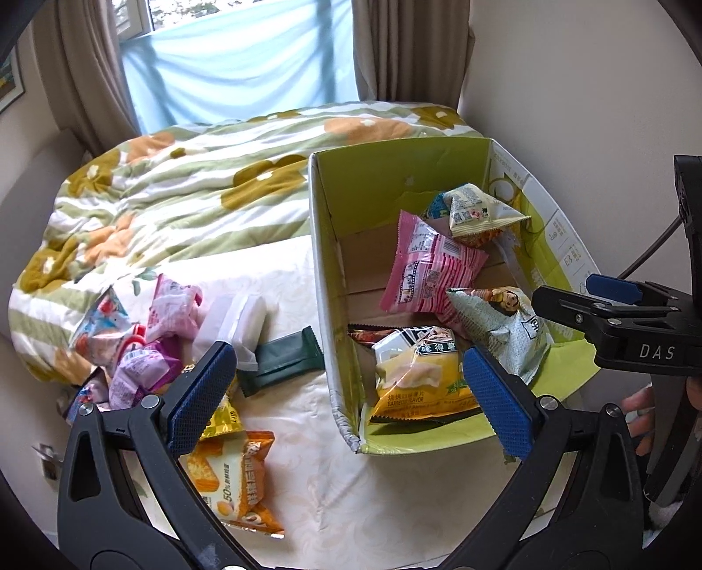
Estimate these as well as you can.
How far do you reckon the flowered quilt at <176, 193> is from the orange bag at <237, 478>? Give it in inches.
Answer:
I get 34.6 inches.
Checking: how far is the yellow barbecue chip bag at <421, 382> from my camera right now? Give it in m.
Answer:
About 0.175 meters.
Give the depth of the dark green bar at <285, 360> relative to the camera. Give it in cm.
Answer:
26.5 centimeters or so.
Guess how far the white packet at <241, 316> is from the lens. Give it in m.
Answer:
Close to 0.269 meters.
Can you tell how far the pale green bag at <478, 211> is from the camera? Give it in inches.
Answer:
Estimated at 10.3 inches.
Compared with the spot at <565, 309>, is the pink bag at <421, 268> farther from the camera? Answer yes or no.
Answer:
Yes.
